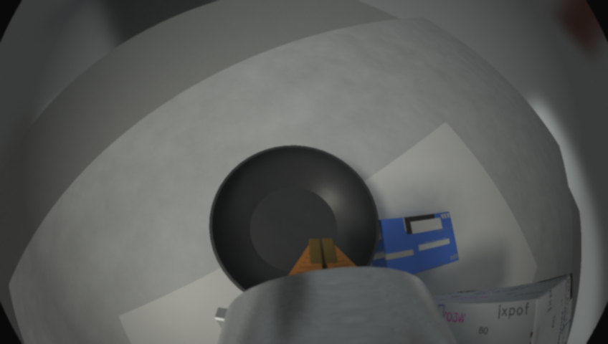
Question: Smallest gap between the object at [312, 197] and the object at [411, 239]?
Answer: 8 millimeters

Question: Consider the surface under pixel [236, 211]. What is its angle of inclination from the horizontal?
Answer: 40°

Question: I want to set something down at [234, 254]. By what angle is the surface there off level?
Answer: 45°

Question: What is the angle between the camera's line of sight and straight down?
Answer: 28°

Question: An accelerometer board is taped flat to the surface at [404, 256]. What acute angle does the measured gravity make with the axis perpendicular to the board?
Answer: 0°

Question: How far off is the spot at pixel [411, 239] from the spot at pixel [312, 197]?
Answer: 99 millimeters

